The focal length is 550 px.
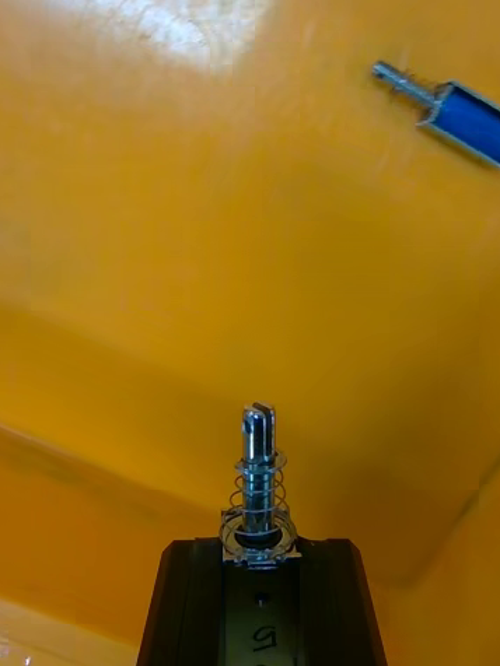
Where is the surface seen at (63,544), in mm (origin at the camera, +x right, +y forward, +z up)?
(-65, 200, -74)

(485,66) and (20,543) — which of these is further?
(20,543)

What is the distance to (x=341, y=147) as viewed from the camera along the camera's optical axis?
182mm

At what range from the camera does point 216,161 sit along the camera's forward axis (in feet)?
0.61

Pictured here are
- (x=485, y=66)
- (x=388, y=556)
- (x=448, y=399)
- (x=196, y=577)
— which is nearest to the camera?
(x=196, y=577)

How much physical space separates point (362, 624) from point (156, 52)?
16.8 cm

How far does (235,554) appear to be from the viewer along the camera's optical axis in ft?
0.32

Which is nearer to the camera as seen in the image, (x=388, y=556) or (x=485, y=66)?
(x=485, y=66)

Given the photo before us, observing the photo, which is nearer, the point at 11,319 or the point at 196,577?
the point at 196,577

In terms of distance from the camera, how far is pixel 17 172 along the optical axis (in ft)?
0.62

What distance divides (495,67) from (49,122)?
0.487ft

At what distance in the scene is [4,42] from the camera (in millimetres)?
173

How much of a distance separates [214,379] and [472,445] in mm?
108

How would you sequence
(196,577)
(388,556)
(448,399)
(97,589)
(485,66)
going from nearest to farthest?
1. (196,577)
2. (485,66)
3. (97,589)
4. (448,399)
5. (388,556)

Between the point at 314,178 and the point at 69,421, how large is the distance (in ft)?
0.45

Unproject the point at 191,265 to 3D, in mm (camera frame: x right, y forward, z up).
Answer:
(-21, 199, 25)

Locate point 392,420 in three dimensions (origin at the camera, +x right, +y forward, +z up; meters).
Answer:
(0.057, 0.221, -0.035)

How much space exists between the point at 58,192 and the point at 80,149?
1.7 cm

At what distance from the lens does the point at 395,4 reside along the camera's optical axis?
0.17m

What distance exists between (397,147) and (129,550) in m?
0.17

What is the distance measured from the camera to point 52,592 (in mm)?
183

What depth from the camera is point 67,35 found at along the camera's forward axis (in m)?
0.17

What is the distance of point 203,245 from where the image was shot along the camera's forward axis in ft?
0.64
